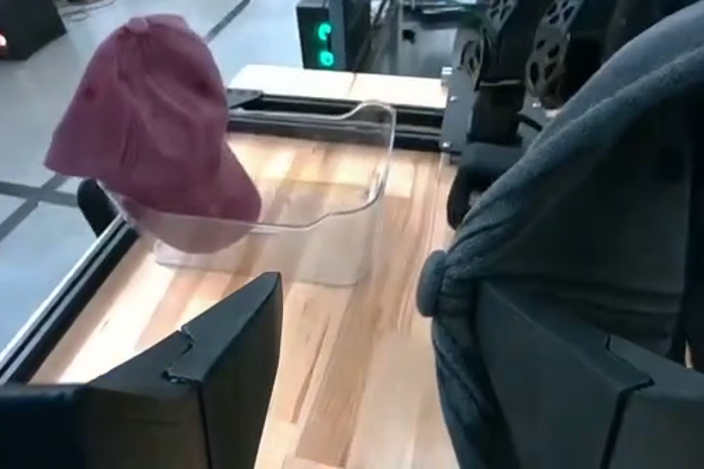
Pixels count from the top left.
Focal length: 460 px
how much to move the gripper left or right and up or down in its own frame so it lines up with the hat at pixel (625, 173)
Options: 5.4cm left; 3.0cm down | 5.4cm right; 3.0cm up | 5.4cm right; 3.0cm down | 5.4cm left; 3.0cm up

5.4cm right; 3.0cm up

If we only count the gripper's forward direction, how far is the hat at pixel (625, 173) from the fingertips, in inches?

0.2in

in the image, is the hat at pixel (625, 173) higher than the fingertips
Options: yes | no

yes

